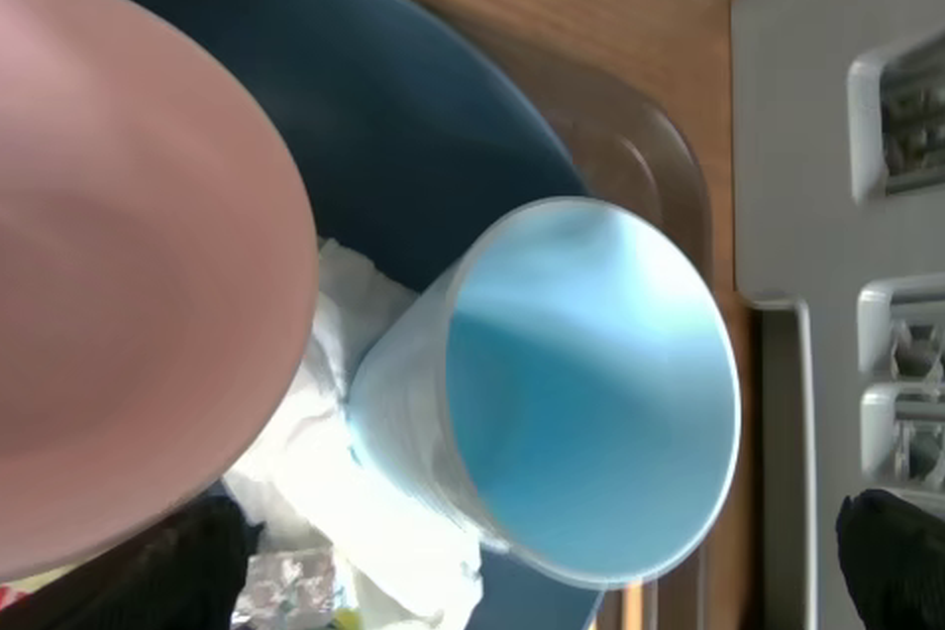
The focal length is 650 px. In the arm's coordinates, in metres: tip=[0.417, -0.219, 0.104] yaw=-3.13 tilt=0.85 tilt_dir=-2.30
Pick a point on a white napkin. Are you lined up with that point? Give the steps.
White napkin: pixel (300, 486)
Going straight down, the gripper lands at: (462, 505)
Offset right in the image ≈ -0.009 m
Offset up in the image ≈ -0.003 m
Image right, in the arm's axes = (cos(yaw), sin(yaw)) = (cos(-3.13), sin(-3.13)) = (-1.000, -0.012)
Image up, in the arm's axes = (-sin(yaw), cos(yaw)) = (0.012, -1.000)
Move = offset right · image right + offset up · image up = -0.009 · (-1.000, -0.012) + (-0.003) · (0.012, -1.000) = (0.009, 0.003) m
Target = tip + move = (0.417, -0.219) + (0.009, 0.003) = (0.426, -0.216) m
Length of the move = √(0.009² + 0.003²) = 0.009 m
Lined up (within 0.02 m)? 0.009 < 0.02, so yes
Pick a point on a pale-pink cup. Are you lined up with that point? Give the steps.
Pale-pink cup: pixel (111, 236)
Going straight down, the gripper lands at: (462, 505)
Offset right in the image ≈ -0.054 m
Offset up in the image ≈ 0.043 m
Image right, in the arm's axes = (cos(yaw), sin(yaw)) = (cos(-3.13), sin(-3.13)) = (-1.000, -0.012)
Image up, in the arm's axes = (-sin(yaw), cos(yaw)) = (0.012, -1.000)
Move = offset right · image right + offset up · image up = -0.054 · (-1.000, -0.012) + 0.043 · (0.012, -1.000) = (0.055, -0.042) m
Target = tip + move = (0.417, -0.219) + (0.055, -0.042) = (0.472, -0.261) m
Length of the move = √(0.055² + (-0.042)²) = 0.069 m
Lined up (within 0.02 m)? 0.069 ≥ 0.02, so no
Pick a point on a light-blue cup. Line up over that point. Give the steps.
Light-blue cup: pixel (543, 401)
Going straight down, the gripper lands at: (462, 505)
Offset right in the image ≈ 0.056 m
Offset up in the image ≈ 0.016 m
Image right, in the arm's axes = (cos(yaw), sin(yaw)) = (cos(-3.13), sin(-3.13)) = (-1.000, -0.012)
Image up, in the arm's axes = (-sin(yaw), cos(yaw)) = (0.012, -1.000)
Move = offset right · image right + offset up · image up = 0.056 · (-1.000, -0.012) + 0.016 · (0.012, -1.000) = (-0.056, -0.017) m
Target = tip + move = (0.417, -0.219) + (-0.056, -0.017) = (0.361, -0.236) m
Length of the move = √((-0.056)² + (-0.017)²) = 0.059 m
Lined up to begin with (within 0.02 m)? 0.059 ≥ 0.02, so no
